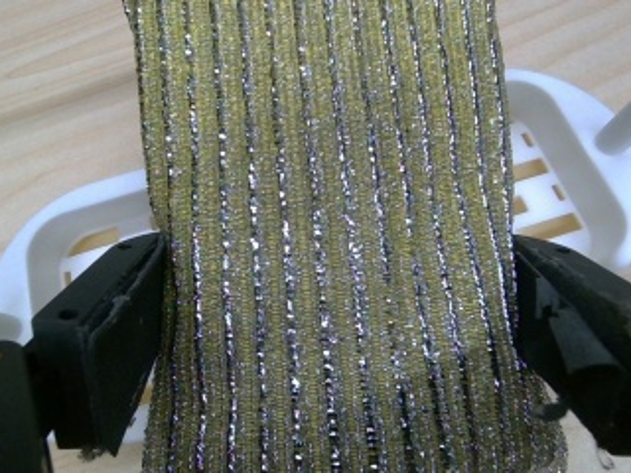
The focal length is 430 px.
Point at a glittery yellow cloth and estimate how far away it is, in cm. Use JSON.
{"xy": [328, 144], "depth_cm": 8.3}
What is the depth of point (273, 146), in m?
0.084
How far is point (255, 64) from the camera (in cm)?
8.5
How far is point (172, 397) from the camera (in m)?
0.079
